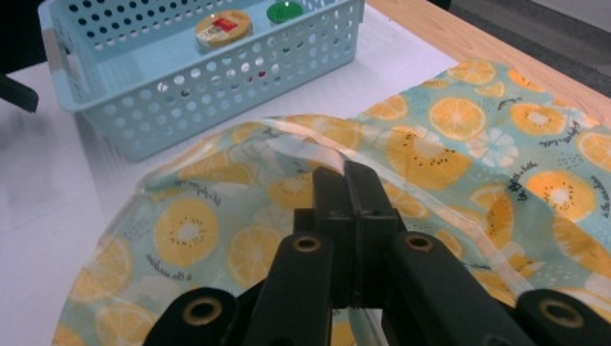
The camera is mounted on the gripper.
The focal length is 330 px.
**Question:** From the camera, how far is the spot at (164, 285)?
a: 0.441 meters
b: 0.115 meters
c: 0.059 meters
d: 0.225 meters
**Answer:** d

**Question:** From the camera, how far is the spot at (241, 270)?
a: 0.407 meters
b: 0.237 meters
**Answer:** b

**Question:** From the camera, how far is the spot at (235, 280)?
a: 0.169 meters
b: 0.085 meters
c: 0.238 meters
d: 0.120 meters
**Answer:** c

